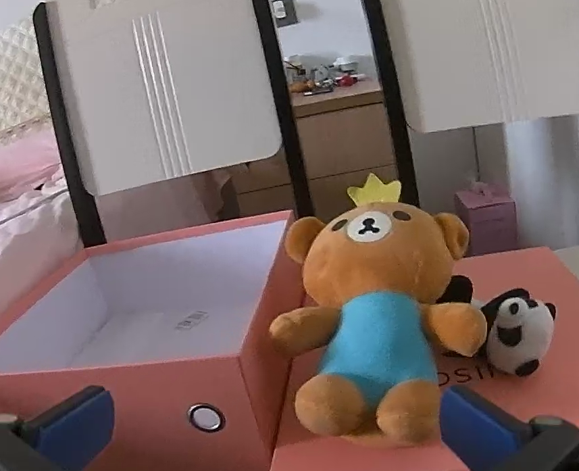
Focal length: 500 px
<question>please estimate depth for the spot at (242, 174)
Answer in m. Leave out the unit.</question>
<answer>1.113</answer>
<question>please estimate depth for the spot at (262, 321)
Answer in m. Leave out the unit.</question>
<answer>0.383</answer>
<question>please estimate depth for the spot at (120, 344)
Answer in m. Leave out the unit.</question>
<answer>0.613</answer>
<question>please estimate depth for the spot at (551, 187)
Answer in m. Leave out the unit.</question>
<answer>0.955</answer>
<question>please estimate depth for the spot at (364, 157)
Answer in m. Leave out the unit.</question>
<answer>1.109</answer>
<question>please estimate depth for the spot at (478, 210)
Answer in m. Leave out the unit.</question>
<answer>1.239</answer>
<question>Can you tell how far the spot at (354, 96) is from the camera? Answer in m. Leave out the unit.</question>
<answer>1.061</answer>
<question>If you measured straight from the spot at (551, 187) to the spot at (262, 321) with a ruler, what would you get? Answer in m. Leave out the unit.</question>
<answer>0.826</answer>
